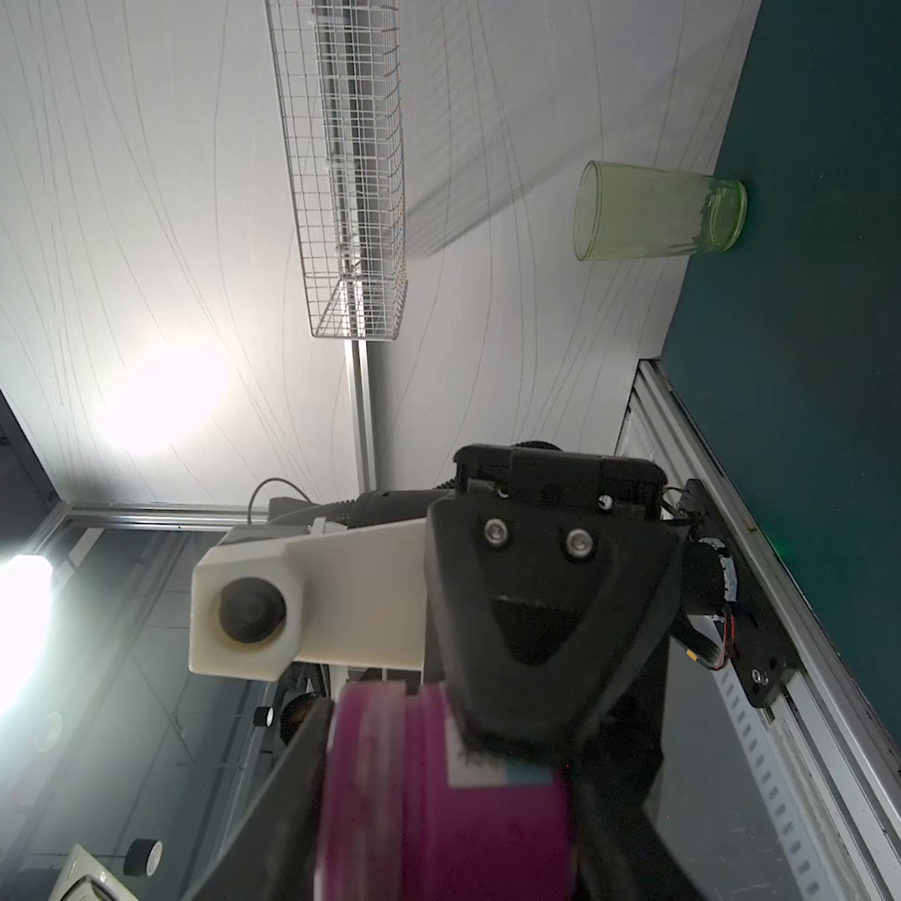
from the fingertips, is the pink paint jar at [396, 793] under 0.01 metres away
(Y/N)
N.
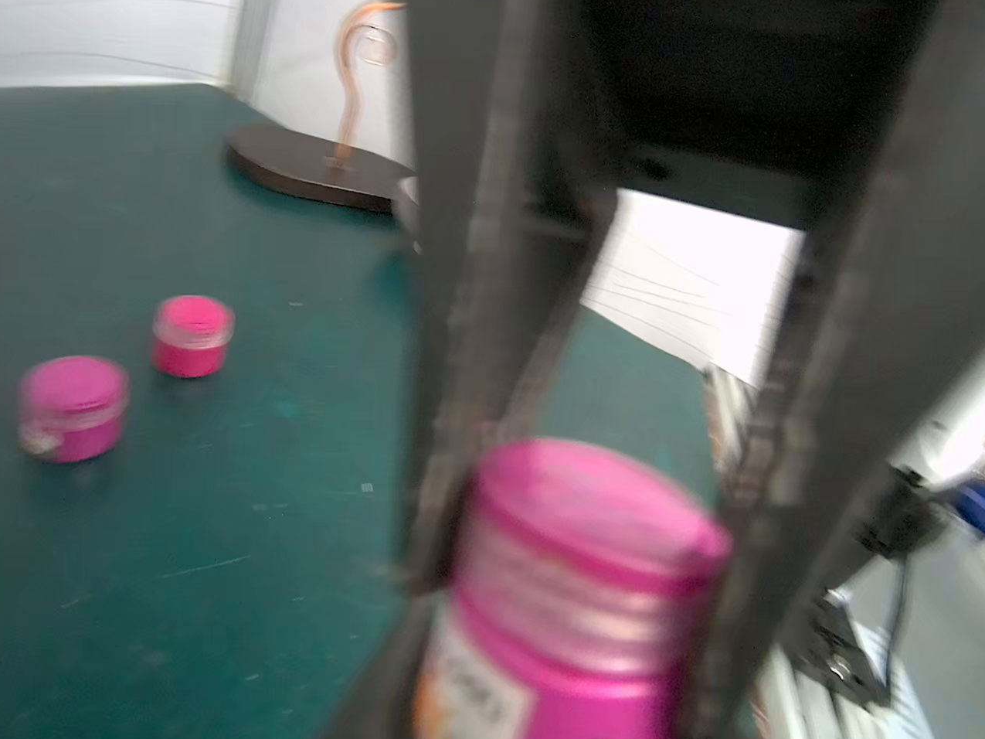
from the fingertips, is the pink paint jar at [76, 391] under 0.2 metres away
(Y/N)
N.
